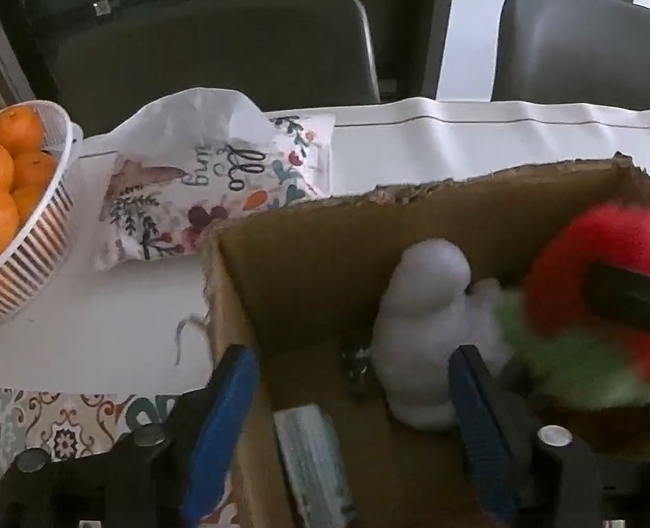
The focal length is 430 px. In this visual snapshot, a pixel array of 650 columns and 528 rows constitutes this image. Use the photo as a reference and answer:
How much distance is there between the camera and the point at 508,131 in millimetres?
420

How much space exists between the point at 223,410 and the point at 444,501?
0.207m

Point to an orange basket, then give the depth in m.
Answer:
(7, 268), 0.285 m

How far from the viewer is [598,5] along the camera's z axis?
0.426m

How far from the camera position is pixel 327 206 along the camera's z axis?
7.13 inches

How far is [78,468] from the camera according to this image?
0.071m

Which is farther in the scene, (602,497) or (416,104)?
(416,104)

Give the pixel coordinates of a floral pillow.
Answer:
(211,197)

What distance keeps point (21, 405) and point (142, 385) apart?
0.126 m

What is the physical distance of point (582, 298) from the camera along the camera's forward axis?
133 mm

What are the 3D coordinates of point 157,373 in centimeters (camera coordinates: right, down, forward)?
(-12.7, 8.3, 29.9)

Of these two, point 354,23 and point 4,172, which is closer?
point 4,172

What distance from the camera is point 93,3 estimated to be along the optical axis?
3.469 feet

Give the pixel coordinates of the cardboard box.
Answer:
(288, 253)

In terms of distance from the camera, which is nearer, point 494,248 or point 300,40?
point 494,248

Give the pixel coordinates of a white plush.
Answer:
(420,330)

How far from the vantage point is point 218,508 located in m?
0.248

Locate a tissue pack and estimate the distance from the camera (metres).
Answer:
(316, 472), 0.203 metres

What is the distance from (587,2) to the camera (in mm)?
424

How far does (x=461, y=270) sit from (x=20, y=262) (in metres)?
0.338

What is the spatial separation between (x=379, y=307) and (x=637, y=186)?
174 mm

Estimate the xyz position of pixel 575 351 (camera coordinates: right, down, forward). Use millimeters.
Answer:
(92, 33, 136)
